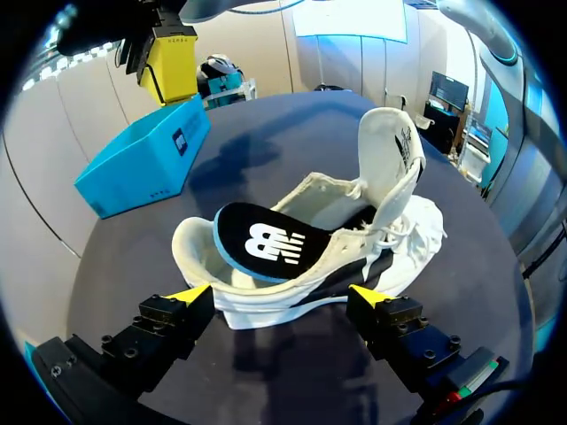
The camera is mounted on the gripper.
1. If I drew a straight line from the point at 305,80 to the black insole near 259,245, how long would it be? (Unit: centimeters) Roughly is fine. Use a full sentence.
In the real scene, the point at 305,80 and the black insole near 259,245 are separated by 226cm, point to point.
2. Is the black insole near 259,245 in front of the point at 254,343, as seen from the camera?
Yes.
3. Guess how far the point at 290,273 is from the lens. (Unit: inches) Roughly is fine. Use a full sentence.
The distance between the lens and the point at 290,273 is 5in.
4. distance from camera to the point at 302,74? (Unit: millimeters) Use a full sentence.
The point at 302,74 is at a depth of 1657mm.
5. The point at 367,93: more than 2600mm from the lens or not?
No.
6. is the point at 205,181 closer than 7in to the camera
No.
